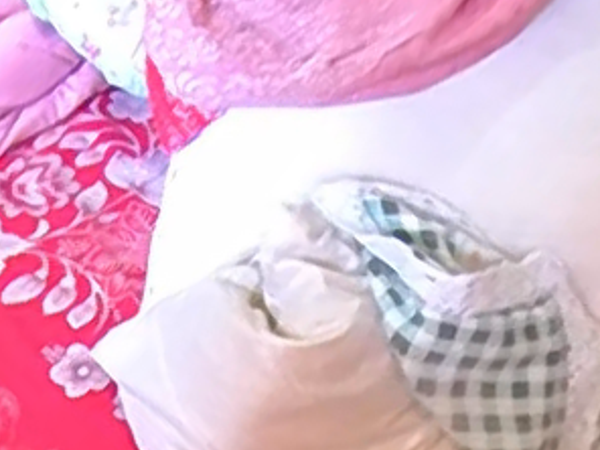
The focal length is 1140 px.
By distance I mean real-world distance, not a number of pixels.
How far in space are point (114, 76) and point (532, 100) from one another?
0.38m

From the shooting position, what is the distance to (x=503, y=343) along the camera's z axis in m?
0.76

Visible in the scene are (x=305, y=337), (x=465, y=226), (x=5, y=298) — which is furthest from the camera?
(x=5, y=298)

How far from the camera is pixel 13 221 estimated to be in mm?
993

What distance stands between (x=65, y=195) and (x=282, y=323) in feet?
1.10

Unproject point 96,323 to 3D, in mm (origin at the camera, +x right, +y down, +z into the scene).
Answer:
(-164, 79, 916)

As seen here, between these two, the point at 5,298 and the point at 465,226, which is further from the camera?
the point at 5,298

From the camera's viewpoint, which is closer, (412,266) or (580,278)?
(412,266)

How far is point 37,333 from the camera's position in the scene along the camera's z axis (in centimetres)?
90.5

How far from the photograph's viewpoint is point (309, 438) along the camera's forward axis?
2.451ft

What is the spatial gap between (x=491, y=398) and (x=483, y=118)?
0.21 metres

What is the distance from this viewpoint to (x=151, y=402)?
30.74 inches

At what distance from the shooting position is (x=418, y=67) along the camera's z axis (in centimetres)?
81.2

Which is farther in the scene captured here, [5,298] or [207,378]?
[5,298]

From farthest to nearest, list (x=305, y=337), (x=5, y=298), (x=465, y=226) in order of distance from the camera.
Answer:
(x=5, y=298)
(x=465, y=226)
(x=305, y=337)

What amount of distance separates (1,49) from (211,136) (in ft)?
0.93

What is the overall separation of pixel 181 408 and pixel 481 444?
19.8cm

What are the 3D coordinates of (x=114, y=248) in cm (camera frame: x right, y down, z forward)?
(-15.9, 2.0, 97.4)

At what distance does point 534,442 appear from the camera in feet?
2.60

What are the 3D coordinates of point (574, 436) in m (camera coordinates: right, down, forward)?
(0.189, 0.145, 0.816)

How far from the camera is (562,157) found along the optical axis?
84.3 centimetres

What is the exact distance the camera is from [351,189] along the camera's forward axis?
0.81 metres

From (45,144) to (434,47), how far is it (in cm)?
42.2
